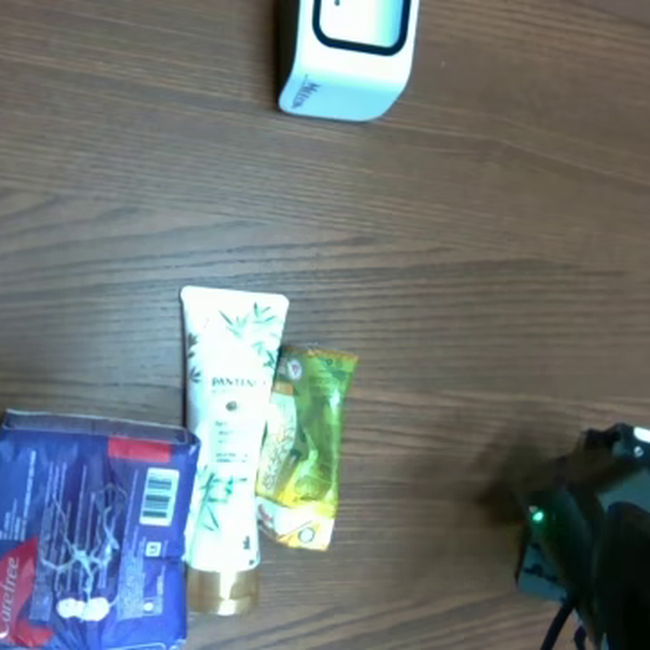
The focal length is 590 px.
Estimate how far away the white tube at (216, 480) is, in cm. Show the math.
True size: about 21.2 cm
Edges: (204, 610), (235, 290)
Size in pixels = sqrt((235 - 204)^2 + (610 - 290)^2) = 321 px
Distance from the camera = focal length * true size / size in pixels = 590 * 21.2 / 321 = 39.0 cm
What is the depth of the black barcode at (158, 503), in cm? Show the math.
True size: about 3.4 cm
Edges: (155, 524), (164, 467)
Size in pixels = sqrt((164 - 155)^2 + (524 - 467)^2) = 58 px
Distance from the camera = focal length * true size / size in pixels = 590 * 3.4 / 58 = 34.6 cm
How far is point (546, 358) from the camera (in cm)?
51.2
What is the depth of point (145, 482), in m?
0.347
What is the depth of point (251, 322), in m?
0.414
